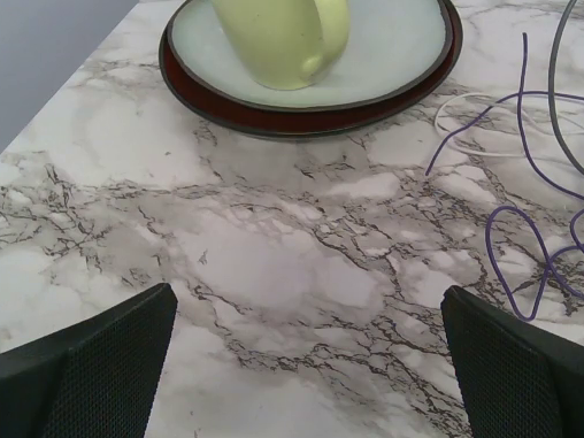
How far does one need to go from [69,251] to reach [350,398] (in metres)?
0.172

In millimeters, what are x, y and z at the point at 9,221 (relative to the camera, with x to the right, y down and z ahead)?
(-166, 1, 271)

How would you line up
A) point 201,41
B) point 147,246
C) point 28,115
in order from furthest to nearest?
point 28,115 → point 201,41 → point 147,246

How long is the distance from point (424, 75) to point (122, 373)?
239 mm

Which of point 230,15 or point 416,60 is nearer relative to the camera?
point 230,15

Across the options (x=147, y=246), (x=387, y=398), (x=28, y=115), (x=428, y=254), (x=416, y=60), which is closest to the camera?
(x=387, y=398)

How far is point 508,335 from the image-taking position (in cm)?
9.7

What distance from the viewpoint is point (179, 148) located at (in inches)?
11.49

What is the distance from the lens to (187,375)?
0.206 m

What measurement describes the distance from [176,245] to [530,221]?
192 millimetres

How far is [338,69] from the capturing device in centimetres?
29.2

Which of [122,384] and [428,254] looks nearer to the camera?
[122,384]

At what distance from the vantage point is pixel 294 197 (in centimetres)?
26.0

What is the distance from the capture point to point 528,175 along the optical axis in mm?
253

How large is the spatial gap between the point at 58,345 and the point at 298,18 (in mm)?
193

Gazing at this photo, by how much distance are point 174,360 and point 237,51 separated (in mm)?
176

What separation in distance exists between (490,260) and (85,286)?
8.29 inches

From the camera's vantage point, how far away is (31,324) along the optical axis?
0.230 m

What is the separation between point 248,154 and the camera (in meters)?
0.283

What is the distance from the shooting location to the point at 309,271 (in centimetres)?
23.1

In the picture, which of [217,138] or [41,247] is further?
[217,138]

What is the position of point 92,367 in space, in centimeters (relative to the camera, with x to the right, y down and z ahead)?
(-4.2, 3.2, 9.6)

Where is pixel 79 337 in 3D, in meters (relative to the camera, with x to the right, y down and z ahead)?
(-0.046, 0.026, 0.098)
